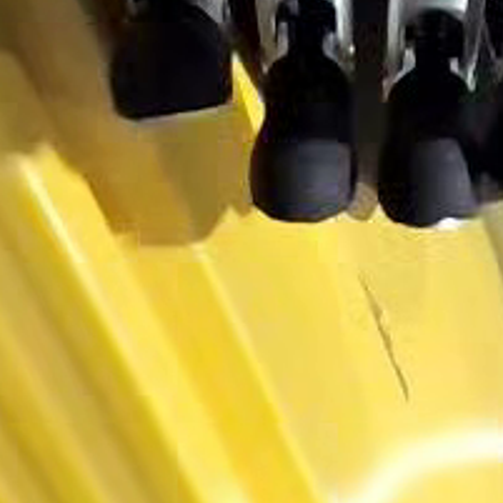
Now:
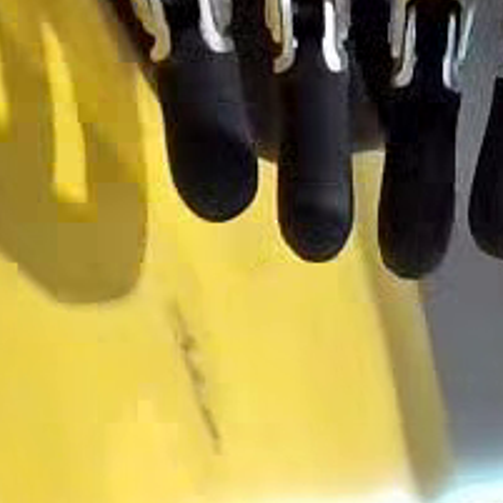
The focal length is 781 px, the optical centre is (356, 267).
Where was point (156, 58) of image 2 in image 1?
moved
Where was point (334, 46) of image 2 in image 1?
moved
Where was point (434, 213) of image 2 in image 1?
moved
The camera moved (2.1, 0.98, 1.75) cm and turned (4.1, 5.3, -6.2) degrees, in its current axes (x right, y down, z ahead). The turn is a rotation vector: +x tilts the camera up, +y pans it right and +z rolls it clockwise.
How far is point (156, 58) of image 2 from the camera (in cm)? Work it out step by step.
Same point in image 1: it moved, so can't triangulate
Estimated depth ≈ 11.6 cm
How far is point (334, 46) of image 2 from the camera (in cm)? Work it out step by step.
Same point in image 1: it moved, so can't triangulate
Estimated depth ≈ 12.3 cm
